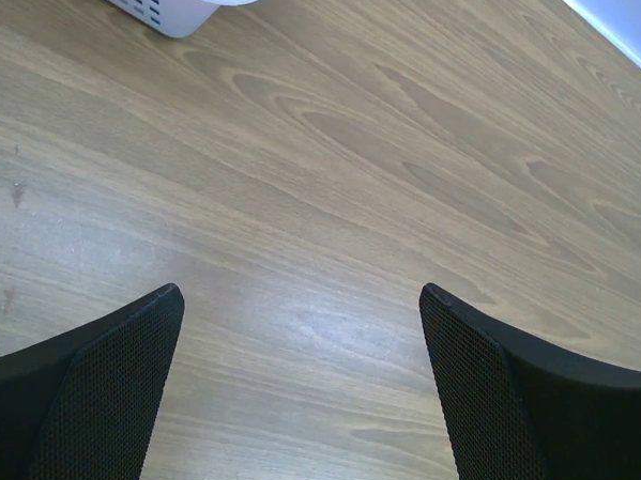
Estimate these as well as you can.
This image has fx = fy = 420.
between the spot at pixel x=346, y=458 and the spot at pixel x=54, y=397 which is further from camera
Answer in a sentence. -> That would be the spot at pixel x=346, y=458.
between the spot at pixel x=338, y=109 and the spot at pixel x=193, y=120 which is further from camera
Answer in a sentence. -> The spot at pixel x=338, y=109 is the more distant one.
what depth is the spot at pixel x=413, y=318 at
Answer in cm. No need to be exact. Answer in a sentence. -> The depth is 33 cm.
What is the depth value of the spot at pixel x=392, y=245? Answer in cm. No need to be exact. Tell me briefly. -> 34 cm or so.
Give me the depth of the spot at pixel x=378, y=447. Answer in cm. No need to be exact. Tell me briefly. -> Around 30 cm.
